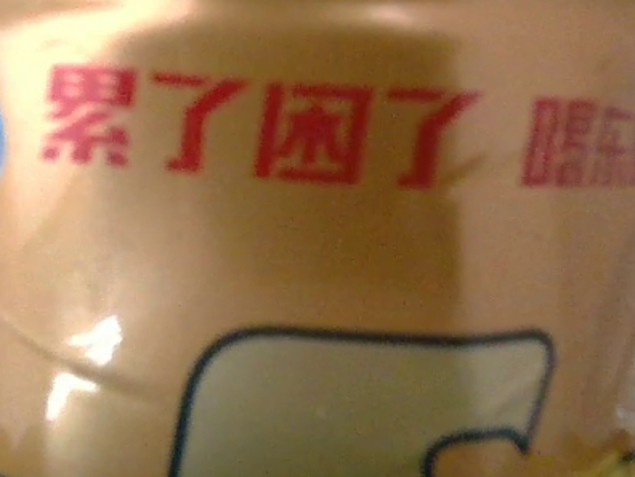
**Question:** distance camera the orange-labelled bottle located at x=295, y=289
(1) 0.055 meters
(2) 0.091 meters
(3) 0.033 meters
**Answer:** 1

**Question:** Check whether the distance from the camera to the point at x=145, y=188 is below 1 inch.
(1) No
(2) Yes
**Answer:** 1

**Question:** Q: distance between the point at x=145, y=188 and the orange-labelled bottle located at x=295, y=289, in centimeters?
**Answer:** 1.6 centimeters.

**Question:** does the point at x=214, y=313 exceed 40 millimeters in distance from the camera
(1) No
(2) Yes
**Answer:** 2

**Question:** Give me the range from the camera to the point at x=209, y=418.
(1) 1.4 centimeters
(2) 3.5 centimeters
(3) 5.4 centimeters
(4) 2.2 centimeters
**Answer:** 3

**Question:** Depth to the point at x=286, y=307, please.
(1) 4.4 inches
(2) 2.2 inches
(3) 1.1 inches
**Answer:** 2

